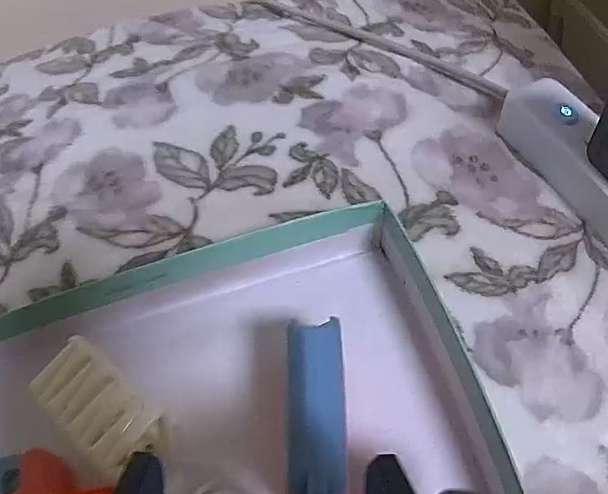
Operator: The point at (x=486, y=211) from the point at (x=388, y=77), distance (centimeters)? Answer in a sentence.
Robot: The point at (x=388, y=77) lies at a distance from the point at (x=486, y=211) of about 12.3 cm.
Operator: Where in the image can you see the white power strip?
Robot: (x=582, y=169)
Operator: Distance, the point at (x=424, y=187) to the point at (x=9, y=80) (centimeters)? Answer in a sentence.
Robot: The point at (x=424, y=187) and the point at (x=9, y=80) are 35.2 cm apart.
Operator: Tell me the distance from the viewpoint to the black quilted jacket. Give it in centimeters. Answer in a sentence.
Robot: I don't see a black quilted jacket.
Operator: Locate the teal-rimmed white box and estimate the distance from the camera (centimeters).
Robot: (x=161, y=269), 21.0 cm
